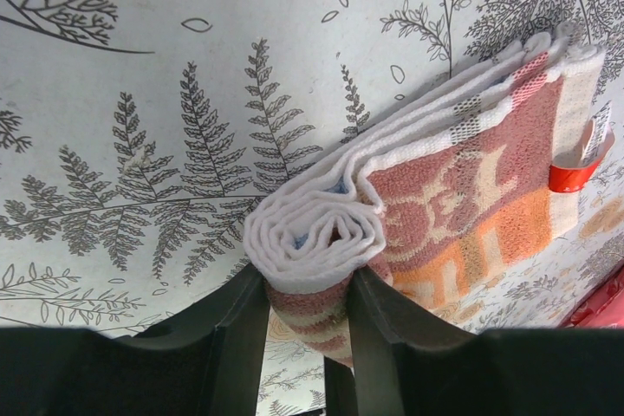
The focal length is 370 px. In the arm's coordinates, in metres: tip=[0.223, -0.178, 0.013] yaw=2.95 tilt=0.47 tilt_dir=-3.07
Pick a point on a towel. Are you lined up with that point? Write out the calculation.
Towel: at (426, 204)
Spot straight below the gripper: (307, 260)
Offset right in the image ~ 0.050 m
Offset up in the image ~ 0.017 m
Image right, in the arm's axes = (cos(yaw), sin(yaw)) = (cos(2.95), sin(2.95)) = (-0.982, 0.190)
Image up, in the arm's axes = (-sin(yaw), cos(yaw)) = (-0.190, -0.982)
Move = offset right * image right + offset up * image up = 0.050 * (-0.982, 0.190) + 0.017 * (-0.190, -0.982) = (-0.052, -0.007) m
New position = tip + move = (0.223, -0.178) + (-0.052, -0.007) = (0.171, -0.185) m
Length of the move = sqrt((-0.052)**2 + (-0.007)**2) = 0.052 m
Lined up (within 0.02 m)? 0.052 >= 0.02, so no
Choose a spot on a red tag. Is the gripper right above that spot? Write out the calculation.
Red tag: at (568, 178)
Spot straight below the gripper: (307, 260)
Offset right in the image ~ 0.123 m
Offset up in the image ~ 0.013 m
Image right, in the arm's axes = (cos(yaw), sin(yaw)) = (cos(2.95), sin(2.95)) = (-0.982, 0.190)
Image up, in the arm's axes = (-sin(yaw), cos(yaw)) = (-0.190, -0.982)
Move = offset right * image right + offset up * image up = 0.123 * (-0.982, 0.190) + 0.013 * (-0.190, -0.982) = (-0.123, 0.011) m
New position = tip + move = (0.223, -0.178) + (-0.123, 0.011) = (0.100, -0.167) m
Length of the move = sqrt((-0.123)**2 + 0.011**2) = 0.123 m
Lined up (within 0.02 m)? 0.123 >= 0.02, so no
